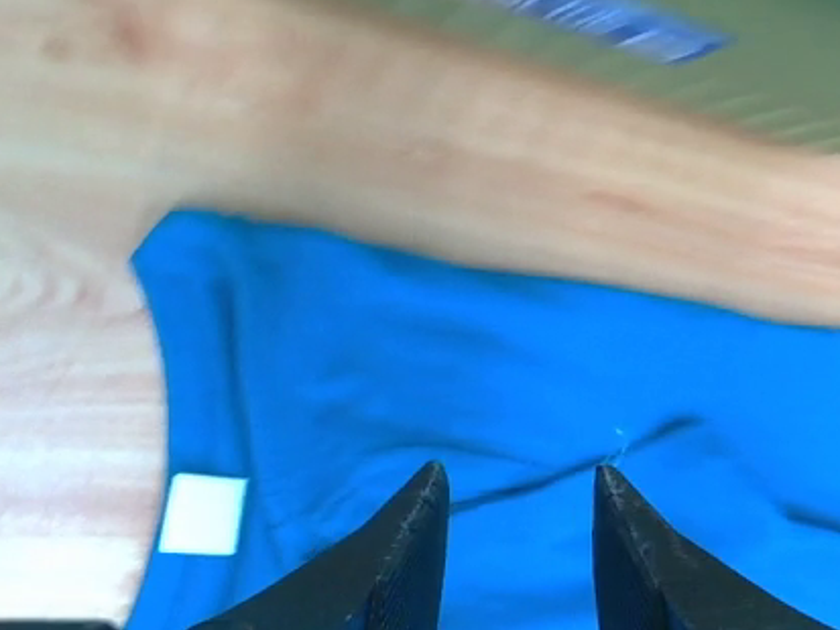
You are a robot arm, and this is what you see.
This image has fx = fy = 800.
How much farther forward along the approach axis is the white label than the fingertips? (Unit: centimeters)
5.6 cm
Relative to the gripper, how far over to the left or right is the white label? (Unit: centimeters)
left 10.4 cm
